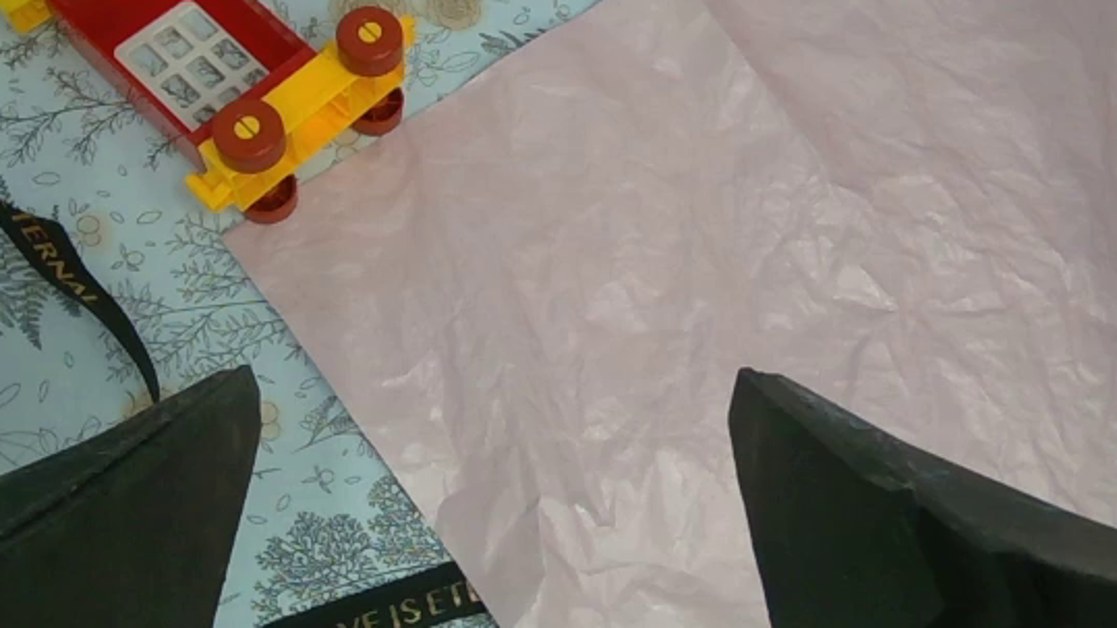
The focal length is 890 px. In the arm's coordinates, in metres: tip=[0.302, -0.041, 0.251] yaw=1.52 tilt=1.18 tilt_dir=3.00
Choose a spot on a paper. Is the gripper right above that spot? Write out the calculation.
Paper: pixel (871, 166)
Going straight down, the gripper lands at: (378, 491)
Error right in the picture ≈ 0.247 m
Error up in the picture ≈ 0.168 m
Picture right, in the arm's axes = (cos(yaw), sin(yaw)) = (cos(1.52), sin(1.52)) = (0.051, 0.999)
Picture up, in the arm's axes = (-sin(yaw), cos(yaw)) = (-0.999, 0.051)
Move = error right * picture right + error up * picture up = 0.247 * (0.051, 0.999) + 0.168 * (-0.999, 0.051) = (-0.155, 0.255) m
Target = tip + move = (0.302, -0.041) + (-0.155, 0.255) = (0.147, 0.214) m
Distance to move = sqrt((-0.155)^2 + 0.255^2) = 0.298 m
Lined up (within 0.02 m)? 0.298 >= 0.02, so no
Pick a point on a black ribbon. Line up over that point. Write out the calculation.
Black ribbon: pixel (40, 239)
Going straight down, the gripper lands at: (378, 491)
Error right in the picture ≈ -0.142 m
Error up in the picture ≈ 0.097 m
Picture right, in the arm's axes = (cos(yaw), sin(yaw)) = (cos(1.52), sin(1.52)) = (0.051, 0.999)
Picture up, in the arm's axes = (-sin(yaw), cos(yaw)) = (-0.999, 0.051)
Move = error right * picture right + error up * picture up = -0.142 * (0.051, 0.999) + 0.097 * (-0.999, 0.051) = (-0.104, -0.137) m
Target = tip + move = (0.302, -0.041) + (-0.104, -0.137) = (0.198, -0.178) m
Distance to move = sqrt((-0.104)^2 + (-0.137)^2) = 0.172 m
Lined up already (within 0.02 m)? 0.172 >= 0.02, so no
